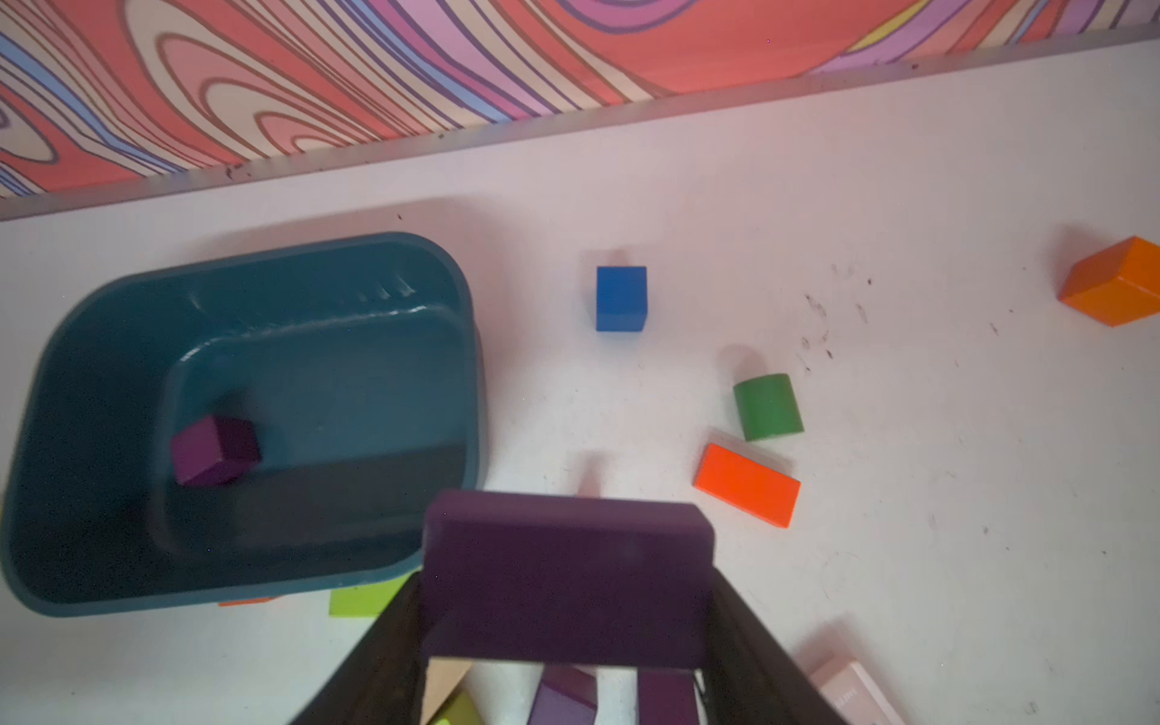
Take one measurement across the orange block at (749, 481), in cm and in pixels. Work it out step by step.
Physical span ≈ 2.5 cm
Edge pixels: (738, 507), (758, 463)
Apparent span = √((758 − 738)² + (507 − 463)²) = 48 px
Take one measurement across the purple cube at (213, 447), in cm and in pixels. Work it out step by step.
Physical span ≈ 4.1 cm
Edge pixels: (205, 417), (223, 483)
Apparent span = √((223 − 205)² + (483 − 417)²) = 68 px
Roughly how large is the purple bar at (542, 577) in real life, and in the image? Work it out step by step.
Physical span ≈ 6.1 cm
Edge pixels: (422, 572), (710, 586)
Apparent span = √((710 − 422)² + (586 − 572)²) = 288 px
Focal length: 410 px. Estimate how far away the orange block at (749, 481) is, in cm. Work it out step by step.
Depth = focal length × physical span / apparent span = 410 × 2.5 / 48 = 21.4 cm
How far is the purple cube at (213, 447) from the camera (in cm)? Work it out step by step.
Depth = focal length × physical span / apparent span = 410 × 4.1 / 68 = 24.7 cm
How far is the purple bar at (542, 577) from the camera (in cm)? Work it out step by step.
Depth = focal length × physical span / apparent span = 410 × 6.1 / 288 = 8.7 cm
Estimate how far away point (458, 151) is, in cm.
32.1
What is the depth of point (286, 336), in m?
0.287
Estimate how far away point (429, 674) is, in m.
0.202
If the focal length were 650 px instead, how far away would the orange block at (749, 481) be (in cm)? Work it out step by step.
Depth = focal length × physical span / apparent span = 650 × 2.5 / 48 = 33.9 cm
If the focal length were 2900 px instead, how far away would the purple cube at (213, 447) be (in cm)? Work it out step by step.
Depth = focal length × physical span / apparent span = 2900 × 4.1 / 68 = 174.9 cm
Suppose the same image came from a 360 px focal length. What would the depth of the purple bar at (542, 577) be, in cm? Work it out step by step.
Depth = focal length × physical span / apparent span = 360 × 6.1 / 288 = 7.6 cm
